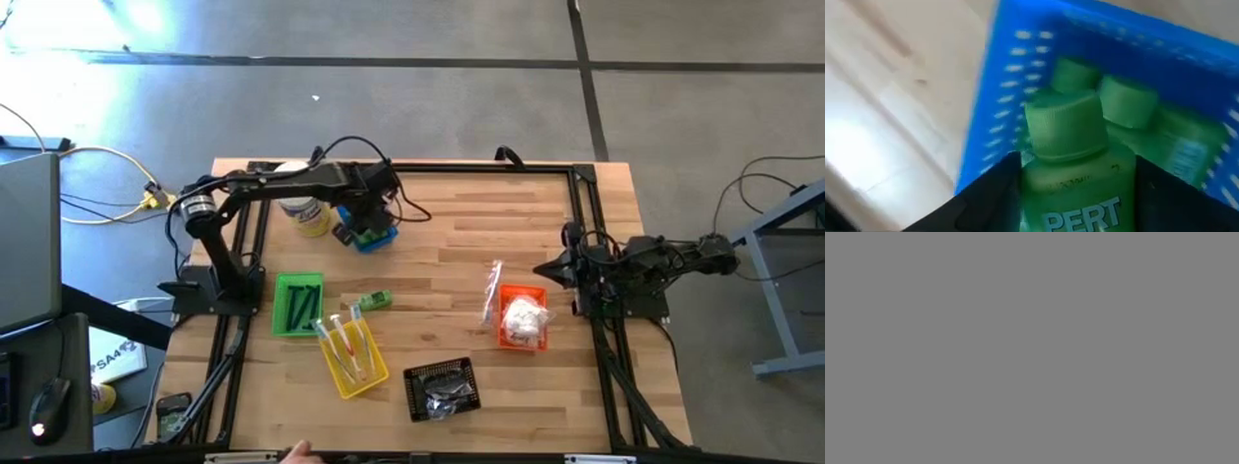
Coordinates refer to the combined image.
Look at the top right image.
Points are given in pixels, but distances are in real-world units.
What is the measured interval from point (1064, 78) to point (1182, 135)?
0.186 ft

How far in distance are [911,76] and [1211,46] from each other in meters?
0.166

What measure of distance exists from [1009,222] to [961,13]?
138 millimetres

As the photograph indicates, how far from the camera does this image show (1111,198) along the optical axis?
87 mm

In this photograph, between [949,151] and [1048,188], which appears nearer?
[1048,188]

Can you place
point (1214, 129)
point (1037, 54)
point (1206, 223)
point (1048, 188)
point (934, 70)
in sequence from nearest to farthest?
1. point (1206, 223)
2. point (1048, 188)
3. point (1214, 129)
4. point (1037, 54)
5. point (934, 70)

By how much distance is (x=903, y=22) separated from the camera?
191mm

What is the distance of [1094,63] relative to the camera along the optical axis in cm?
15.4

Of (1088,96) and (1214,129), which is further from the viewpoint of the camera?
(1214,129)

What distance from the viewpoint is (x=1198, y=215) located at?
0.063 m

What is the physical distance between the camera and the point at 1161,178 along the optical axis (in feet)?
0.267

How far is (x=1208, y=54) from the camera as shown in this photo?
10.5cm

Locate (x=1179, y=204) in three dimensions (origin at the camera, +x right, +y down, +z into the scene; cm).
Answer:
(3.3, 1.9, 6.8)

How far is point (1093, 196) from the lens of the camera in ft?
0.284

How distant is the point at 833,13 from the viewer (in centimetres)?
20.4

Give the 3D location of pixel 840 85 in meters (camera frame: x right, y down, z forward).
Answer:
(-0.128, -0.020, 0.219)

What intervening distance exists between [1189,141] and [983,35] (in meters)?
0.118
